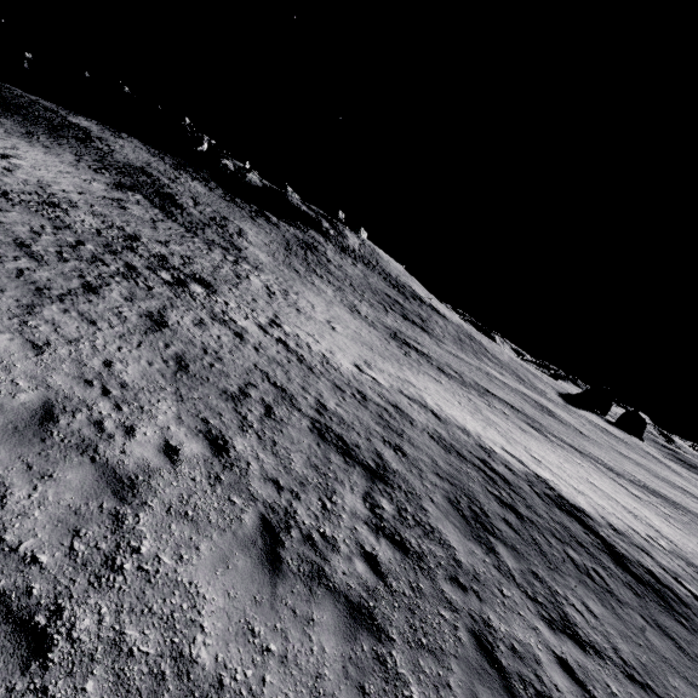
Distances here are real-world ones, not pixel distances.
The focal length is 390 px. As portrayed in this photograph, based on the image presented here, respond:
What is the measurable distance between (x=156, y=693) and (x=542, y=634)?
23.1 ft

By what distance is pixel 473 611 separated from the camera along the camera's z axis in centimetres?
695

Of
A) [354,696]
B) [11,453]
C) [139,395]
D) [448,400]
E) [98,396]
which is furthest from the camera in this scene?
[448,400]

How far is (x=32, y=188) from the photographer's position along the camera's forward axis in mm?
20982

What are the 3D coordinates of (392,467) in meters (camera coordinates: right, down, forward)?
(1.20, 3.27, 10.53)

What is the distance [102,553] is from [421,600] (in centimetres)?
503

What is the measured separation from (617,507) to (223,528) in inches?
778

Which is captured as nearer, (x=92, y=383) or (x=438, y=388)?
(x=92, y=383)

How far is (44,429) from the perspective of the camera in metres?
5.97

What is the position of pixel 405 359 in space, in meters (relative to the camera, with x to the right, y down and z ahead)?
(4.25, 0.83, 28.86)

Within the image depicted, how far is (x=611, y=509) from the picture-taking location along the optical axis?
17.1 metres

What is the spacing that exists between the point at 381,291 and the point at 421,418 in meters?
43.9

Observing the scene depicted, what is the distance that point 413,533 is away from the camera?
8.23m

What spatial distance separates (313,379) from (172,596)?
9503 mm

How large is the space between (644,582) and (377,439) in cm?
933

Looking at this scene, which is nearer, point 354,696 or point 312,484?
point 354,696

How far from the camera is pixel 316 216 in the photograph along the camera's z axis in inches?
2883

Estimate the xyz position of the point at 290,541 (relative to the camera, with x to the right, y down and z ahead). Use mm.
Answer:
(-969, 3204, 6344)

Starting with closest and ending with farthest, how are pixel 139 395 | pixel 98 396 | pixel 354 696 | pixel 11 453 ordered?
pixel 354 696 → pixel 11 453 → pixel 98 396 → pixel 139 395

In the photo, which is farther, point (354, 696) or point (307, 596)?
point (307, 596)

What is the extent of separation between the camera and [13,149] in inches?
1075

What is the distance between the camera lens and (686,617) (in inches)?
423

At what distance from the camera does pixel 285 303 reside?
25630 millimetres
